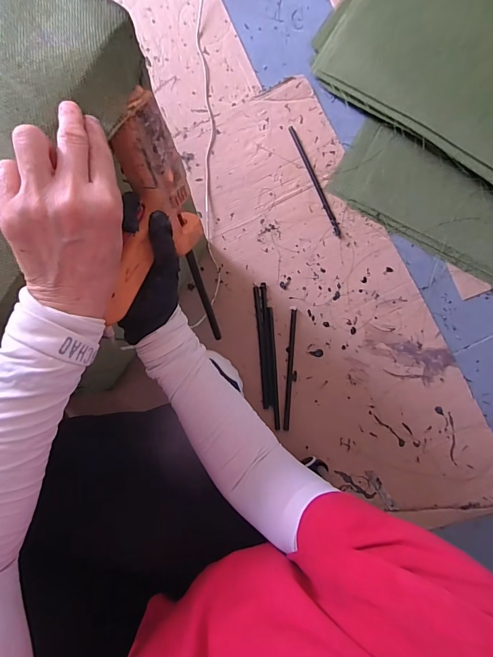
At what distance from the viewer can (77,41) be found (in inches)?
10.57

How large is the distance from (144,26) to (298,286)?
0.706 metres

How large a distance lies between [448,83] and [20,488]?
99.1cm

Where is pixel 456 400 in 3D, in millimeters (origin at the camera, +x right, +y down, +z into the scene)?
(462, 158, 814)

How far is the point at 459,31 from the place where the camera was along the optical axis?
0.745 m

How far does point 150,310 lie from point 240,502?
0.231 meters

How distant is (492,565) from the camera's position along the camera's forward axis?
0.787 meters

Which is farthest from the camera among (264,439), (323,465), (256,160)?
(256,160)

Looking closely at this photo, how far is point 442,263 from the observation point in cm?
82.7

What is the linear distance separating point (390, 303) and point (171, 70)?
28.95 inches

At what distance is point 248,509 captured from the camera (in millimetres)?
401

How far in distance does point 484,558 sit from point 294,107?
107.1 cm

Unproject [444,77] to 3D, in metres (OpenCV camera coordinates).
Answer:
(0.410, -0.520, 0.766)

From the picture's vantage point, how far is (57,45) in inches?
10.54

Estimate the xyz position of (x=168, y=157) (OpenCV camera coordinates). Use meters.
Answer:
(-0.069, -0.153, 0.331)

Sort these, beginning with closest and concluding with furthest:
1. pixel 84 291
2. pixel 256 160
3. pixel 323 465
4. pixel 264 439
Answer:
pixel 84 291 < pixel 264 439 < pixel 323 465 < pixel 256 160

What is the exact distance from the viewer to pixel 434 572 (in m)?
0.237

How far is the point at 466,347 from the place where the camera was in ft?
2.684

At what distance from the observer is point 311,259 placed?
2.725 ft

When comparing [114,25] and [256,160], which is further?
[256,160]

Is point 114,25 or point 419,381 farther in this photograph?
point 419,381

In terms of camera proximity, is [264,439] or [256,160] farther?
[256,160]

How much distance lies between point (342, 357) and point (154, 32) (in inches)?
34.14
